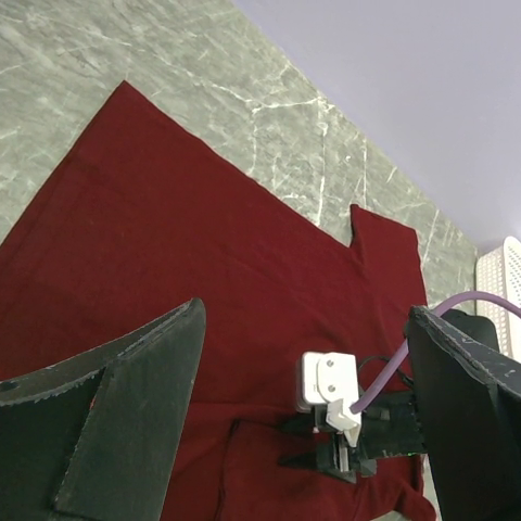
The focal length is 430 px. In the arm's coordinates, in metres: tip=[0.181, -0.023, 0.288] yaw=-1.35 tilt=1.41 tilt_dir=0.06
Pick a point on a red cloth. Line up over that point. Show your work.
Red cloth: pixel (143, 223)
Where the gripper would land: (59, 397)
Gap right in the image: about 0.032 m
Gap up in the image: about 0.171 m
Image right, in the arm's axes = (cos(yaw), sin(yaw)) = (cos(-1.35), sin(-1.35)) = (0.219, -0.976)
Image up, in the arm's axes = (-sin(yaw), cos(yaw)) = (0.976, 0.219)
Move = gap right * image right + gap up * image up = 0.032 * (0.219, -0.976) + 0.171 * (0.976, 0.219) = (0.174, 0.006) m
Goal = tip + move = (0.181, -0.023) + (0.174, 0.006) = (0.355, -0.017) m
Length of the move = sqrt(0.174^2 + 0.006^2) = 0.174 m
Lined up already (within 0.02 m)? 0.174 >= 0.02, so no
